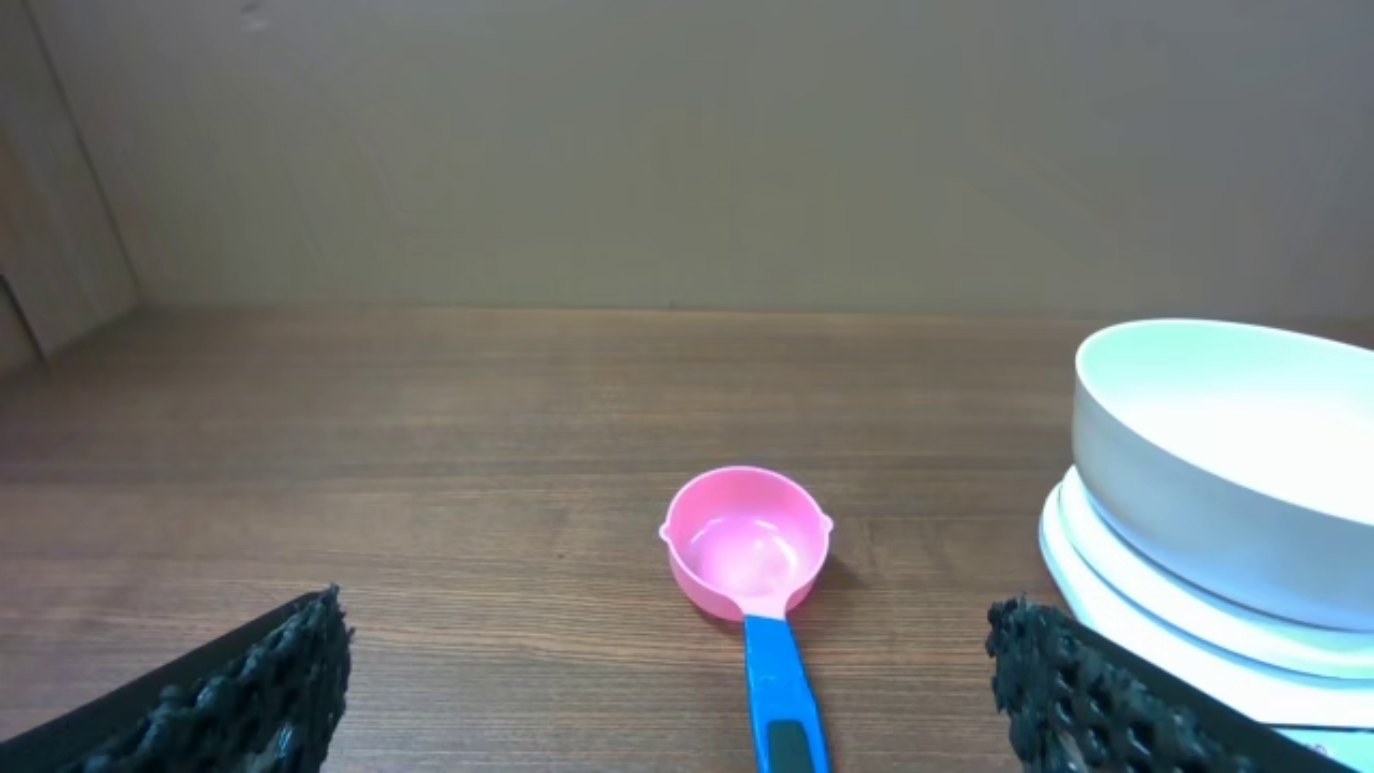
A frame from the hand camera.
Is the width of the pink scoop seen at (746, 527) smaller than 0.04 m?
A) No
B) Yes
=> A) No
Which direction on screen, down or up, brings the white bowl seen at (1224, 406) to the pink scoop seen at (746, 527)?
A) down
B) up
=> A) down
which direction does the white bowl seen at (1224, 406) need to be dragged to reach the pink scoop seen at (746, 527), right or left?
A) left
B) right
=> A) left
